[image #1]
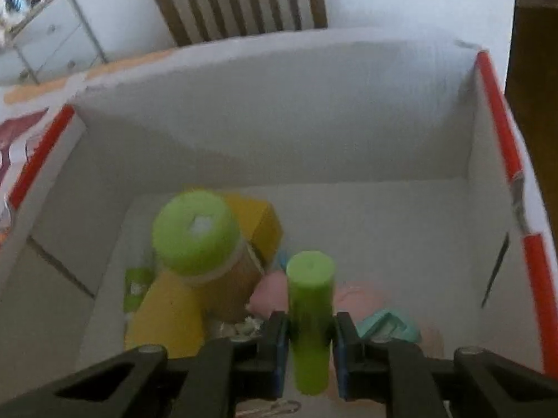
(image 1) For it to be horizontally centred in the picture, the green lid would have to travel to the right.
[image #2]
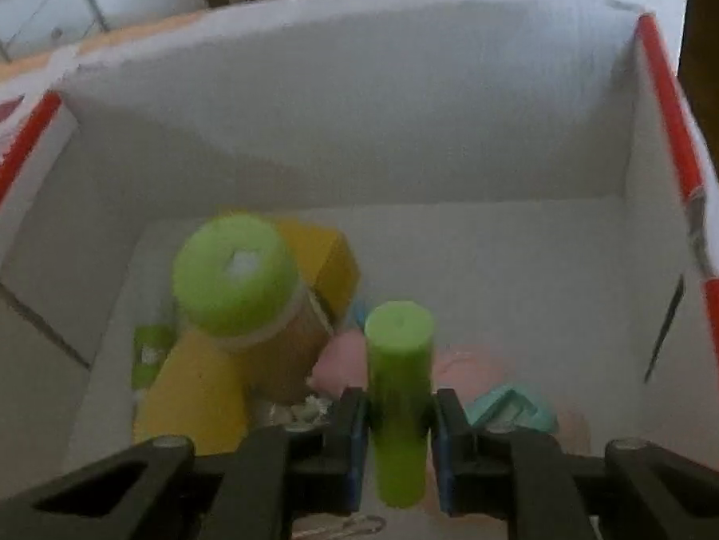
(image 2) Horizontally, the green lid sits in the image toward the left.
